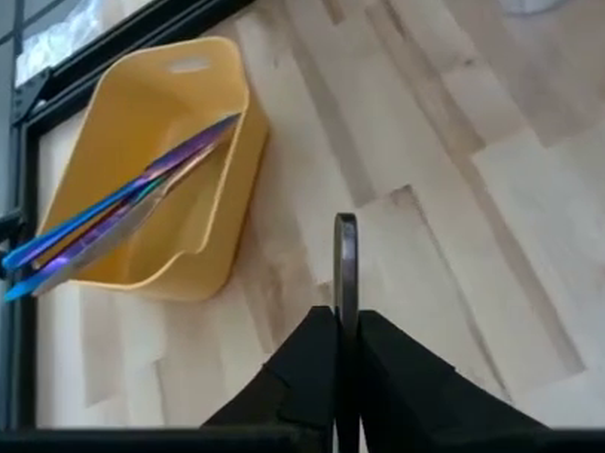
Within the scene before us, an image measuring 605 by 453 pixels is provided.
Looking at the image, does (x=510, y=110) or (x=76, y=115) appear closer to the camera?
(x=510, y=110)

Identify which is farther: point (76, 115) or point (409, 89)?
point (76, 115)

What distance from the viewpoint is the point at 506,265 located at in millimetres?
307

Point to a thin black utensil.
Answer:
(344, 263)

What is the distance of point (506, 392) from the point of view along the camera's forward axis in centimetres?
27.7

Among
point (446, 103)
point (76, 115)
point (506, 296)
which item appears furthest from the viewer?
point (76, 115)

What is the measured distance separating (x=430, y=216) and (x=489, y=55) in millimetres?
140

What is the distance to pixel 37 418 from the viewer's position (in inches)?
16.53

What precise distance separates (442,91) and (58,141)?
17.53 inches

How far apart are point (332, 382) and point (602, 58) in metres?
0.36

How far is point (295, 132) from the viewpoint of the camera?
0.43 metres

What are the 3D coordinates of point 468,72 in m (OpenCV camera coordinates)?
(0.130, -0.120, 0.379)

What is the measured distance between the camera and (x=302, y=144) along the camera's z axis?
16.52 inches

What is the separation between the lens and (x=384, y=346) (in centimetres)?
8.4

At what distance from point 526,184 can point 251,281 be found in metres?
0.21

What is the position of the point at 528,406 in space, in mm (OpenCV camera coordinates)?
(129, 103, 270)

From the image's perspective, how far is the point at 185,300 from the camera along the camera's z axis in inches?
15.89

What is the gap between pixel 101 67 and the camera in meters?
0.58
